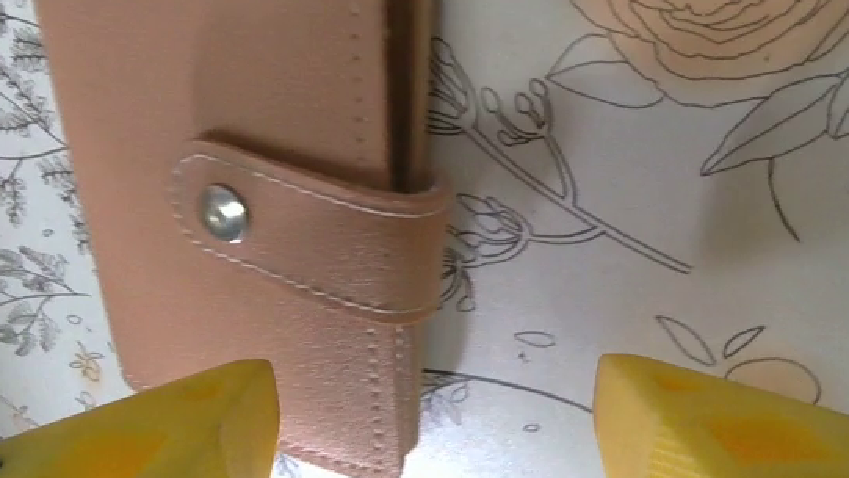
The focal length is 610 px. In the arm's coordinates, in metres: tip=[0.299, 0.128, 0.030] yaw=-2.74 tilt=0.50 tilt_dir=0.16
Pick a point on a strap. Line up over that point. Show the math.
Strap: at (356, 248)
Going straight down, the gripper lands at: (482, 325)
Gap right in the image ~ -0.013 m
Gap up in the image ~ 0.021 m
Image right, in the arm's axes = (cos(yaw), sin(yaw)) = (cos(-2.74), sin(-2.74)) = (-0.920, -0.391)
Image up, in the arm's axes = (-sin(yaw), cos(yaw)) = (0.391, -0.920)
Move = gap right * image right + gap up * image up = -0.013 * (-0.920, -0.391) + 0.021 * (0.391, -0.920) = (0.020, -0.014) m
New position = tip + move = (0.299, 0.128) + (0.020, -0.014) = (0.319, 0.114) m
Length of the move = sqrt(0.020**2 + (-0.014)**2) = 0.024 m
Already lined up (within 0.02 m)? 0.024 >= 0.02, so no
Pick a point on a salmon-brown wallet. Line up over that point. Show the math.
Salmon-brown wallet: at (234, 5)
Going straight down, the gripper lands at: (482, 325)
Gap right in the image ~ -0.032 m
Gap up in the image ~ 0.056 m
Image right, in the arm's axes = (cos(yaw), sin(yaw)) = (cos(-2.74), sin(-2.74)) = (-0.920, -0.391)
Image up, in the arm's axes = (-sin(yaw), cos(yaw)) = (0.391, -0.920)
Move = gap right * image right + gap up * image up = -0.032 * (-0.920, -0.391) + 0.056 * (0.391, -0.920) = (0.051, -0.039) m
New position = tip + move = (0.299, 0.128) + (0.051, -0.039) = (0.350, 0.089) m
Length of the move = sqrt(0.051**2 + (-0.039)**2) = 0.064 m
Already lined up (within 0.02 m)? 0.064 >= 0.02, so no
